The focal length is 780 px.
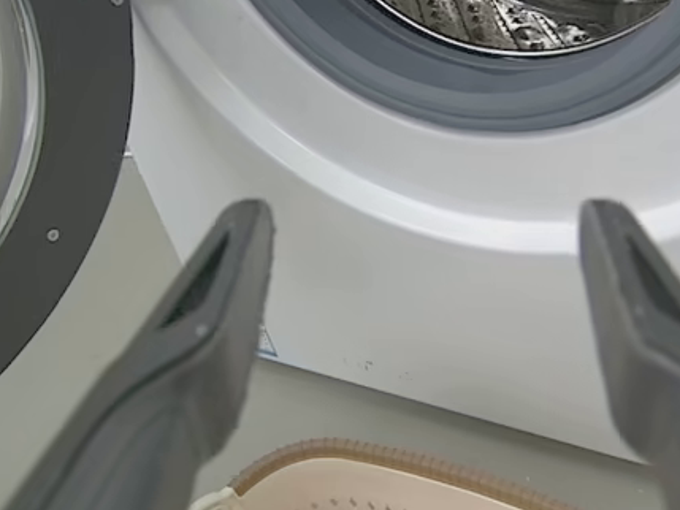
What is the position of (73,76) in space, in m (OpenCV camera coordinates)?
(-0.166, -0.112, 0.497)

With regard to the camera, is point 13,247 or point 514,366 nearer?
point 13,247

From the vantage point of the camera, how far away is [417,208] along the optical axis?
0.546m

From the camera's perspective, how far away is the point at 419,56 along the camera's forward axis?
20.07 inches

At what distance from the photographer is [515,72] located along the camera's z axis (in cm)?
46.0

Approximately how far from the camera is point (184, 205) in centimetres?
66.7

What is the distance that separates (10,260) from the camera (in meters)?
0.515

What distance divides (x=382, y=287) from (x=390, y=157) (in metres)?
0.115

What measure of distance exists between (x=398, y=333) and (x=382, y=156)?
6.56 inches

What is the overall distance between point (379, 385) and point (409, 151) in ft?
0.850

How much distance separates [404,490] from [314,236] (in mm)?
197

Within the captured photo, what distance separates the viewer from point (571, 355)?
0.554 metres

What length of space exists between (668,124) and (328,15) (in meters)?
0.228

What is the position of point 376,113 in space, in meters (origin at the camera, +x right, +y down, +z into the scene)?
(0.023, -0.095, 0.517)

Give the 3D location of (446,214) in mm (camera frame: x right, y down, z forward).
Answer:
(72, -28, 537)

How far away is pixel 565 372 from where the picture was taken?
1.871 feet

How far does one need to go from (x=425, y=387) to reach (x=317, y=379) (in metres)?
0.139

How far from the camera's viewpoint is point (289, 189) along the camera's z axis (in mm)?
583

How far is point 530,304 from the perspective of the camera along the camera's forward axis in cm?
53.9
